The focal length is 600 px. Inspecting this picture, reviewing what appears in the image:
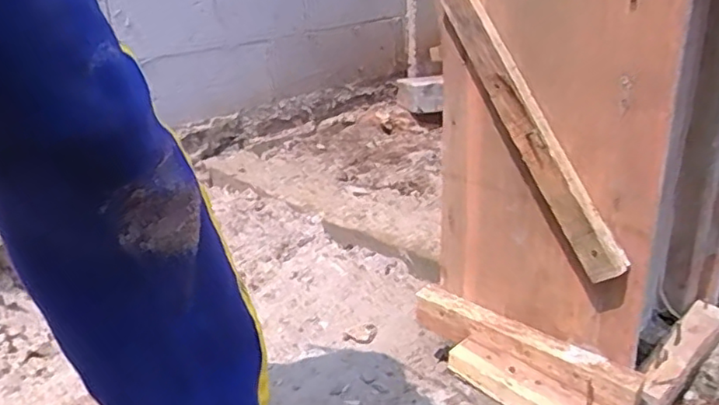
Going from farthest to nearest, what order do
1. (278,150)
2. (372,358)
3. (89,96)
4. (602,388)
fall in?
(278,150)
(372,358)
(602,388)
(89,96)

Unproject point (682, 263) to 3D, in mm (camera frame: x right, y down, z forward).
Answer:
(494, 94, 918)

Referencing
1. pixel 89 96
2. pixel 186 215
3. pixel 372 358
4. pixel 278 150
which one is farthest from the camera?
pixel 278 150

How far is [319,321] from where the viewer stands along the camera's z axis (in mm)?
1143

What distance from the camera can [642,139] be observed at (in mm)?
643

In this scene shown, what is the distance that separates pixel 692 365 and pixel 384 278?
0.574m

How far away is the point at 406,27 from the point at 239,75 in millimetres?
650

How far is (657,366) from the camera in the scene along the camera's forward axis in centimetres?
80.5

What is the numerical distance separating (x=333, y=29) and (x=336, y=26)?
14 millimetres

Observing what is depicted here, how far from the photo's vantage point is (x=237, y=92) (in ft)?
6.241

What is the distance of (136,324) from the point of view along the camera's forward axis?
1.345ft

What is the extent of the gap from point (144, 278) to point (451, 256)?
1.985ft

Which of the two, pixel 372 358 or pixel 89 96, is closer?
pixel 89 96

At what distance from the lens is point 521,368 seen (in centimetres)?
81.0

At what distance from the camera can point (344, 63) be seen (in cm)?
207.7

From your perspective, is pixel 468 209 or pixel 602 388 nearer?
pixel 602 388

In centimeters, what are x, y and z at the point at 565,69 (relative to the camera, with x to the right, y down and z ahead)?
(22.7, -14.7, 66.0)

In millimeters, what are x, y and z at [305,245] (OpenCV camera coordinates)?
(-124, 99, 1395)

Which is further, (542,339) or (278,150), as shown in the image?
(278,150)

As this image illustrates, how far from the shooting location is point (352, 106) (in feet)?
6.975

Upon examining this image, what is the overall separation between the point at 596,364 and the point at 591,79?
0.349 metres

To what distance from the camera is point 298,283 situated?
49.09 inches

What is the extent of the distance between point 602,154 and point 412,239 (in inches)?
25.22
